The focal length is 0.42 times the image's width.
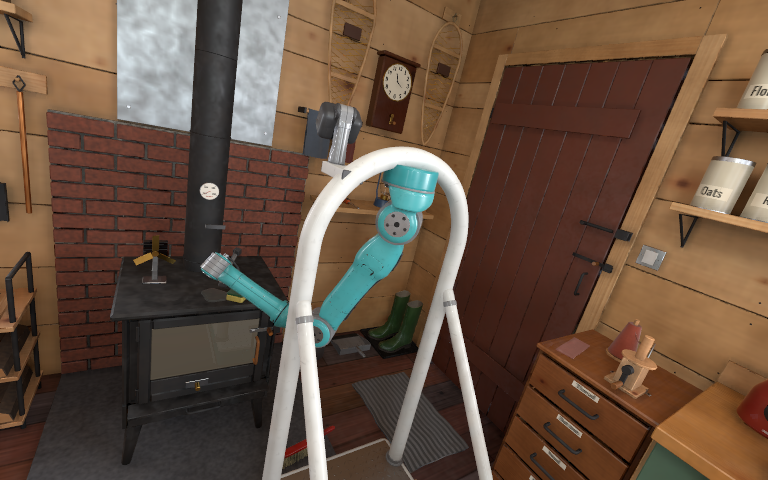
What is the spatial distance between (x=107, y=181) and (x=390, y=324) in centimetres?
195.5

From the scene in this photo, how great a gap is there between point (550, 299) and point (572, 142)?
0.802m

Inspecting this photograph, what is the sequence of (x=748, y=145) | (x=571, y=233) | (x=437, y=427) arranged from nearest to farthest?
(x=748, y=145)
(x=571, y=233)
(x=437, y=427)

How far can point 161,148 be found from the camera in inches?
62.01

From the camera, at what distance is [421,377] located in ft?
4.153

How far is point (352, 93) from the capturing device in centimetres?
195.1

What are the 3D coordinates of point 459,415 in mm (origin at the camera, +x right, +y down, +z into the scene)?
(457, 1062, 2060)

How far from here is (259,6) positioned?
1595 millimetres

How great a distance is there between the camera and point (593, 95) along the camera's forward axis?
1.621m

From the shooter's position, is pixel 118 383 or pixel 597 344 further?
pixel 118 383

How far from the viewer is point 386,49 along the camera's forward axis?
2.015 m

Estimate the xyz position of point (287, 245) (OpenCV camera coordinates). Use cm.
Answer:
(-58.8, 3.4, 207.5)

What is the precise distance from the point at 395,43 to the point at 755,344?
84.12 inches

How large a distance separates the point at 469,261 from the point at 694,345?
3.768 feet

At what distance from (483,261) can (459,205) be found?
117.7 centimetres

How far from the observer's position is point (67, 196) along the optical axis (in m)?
1.462

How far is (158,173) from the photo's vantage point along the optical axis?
1603 mm

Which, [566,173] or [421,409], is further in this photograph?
[421,409]

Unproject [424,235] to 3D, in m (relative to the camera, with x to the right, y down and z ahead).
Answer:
(0.314, -0.035, 2.638)

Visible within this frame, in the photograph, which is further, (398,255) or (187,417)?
(187,417)

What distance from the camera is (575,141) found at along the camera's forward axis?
1685 mm

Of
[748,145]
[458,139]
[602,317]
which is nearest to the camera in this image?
[748,145]

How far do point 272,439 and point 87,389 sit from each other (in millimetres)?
1281
